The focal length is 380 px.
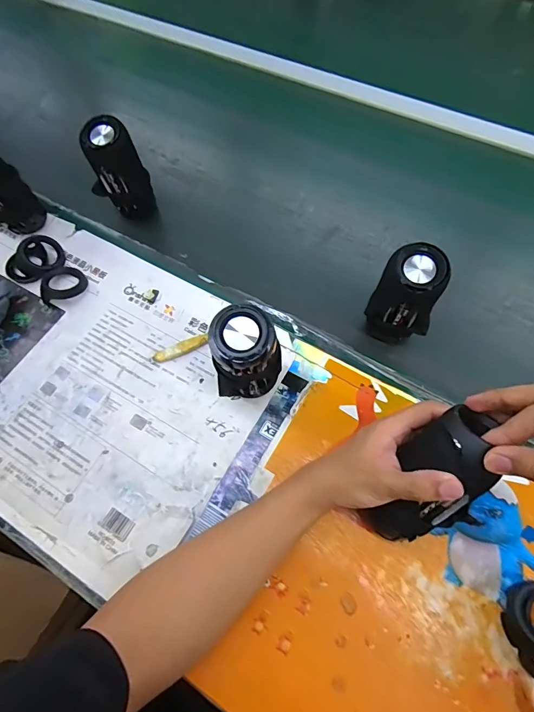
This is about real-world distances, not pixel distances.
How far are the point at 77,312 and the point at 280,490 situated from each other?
0.382m

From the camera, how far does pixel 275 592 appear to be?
1.293ft

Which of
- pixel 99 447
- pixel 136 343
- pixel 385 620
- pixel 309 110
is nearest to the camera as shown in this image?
pixel 385 620

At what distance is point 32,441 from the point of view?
473mm

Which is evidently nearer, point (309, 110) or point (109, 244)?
point (109, 244)

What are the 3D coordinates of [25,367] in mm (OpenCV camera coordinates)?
(-326, 16, 515)

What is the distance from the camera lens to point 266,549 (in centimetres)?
35.9

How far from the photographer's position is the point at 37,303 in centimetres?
57.1

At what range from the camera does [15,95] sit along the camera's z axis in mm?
885

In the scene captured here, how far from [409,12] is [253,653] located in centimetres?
144.1

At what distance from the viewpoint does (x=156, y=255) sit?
0.578 m

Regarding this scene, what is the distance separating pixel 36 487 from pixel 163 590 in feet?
0.725

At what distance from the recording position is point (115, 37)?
0.908 metres

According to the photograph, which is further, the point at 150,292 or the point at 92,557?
the point at 150,292

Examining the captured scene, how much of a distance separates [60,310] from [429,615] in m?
0.586

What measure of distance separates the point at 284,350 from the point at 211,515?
22.1 cm

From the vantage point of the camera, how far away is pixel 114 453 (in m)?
0.462

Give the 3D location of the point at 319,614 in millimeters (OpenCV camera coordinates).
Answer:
(53, 261, 386)

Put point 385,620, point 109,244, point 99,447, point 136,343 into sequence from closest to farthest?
point 385,620, point 99,447, point 136,343, point 109,244

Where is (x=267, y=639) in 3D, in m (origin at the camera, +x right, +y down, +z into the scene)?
(0.001, 0.281, 0.378)

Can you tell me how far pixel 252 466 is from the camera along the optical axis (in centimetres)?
45.0

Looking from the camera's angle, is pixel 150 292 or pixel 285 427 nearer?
pixel 285 427

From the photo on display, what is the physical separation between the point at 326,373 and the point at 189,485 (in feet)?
0.706
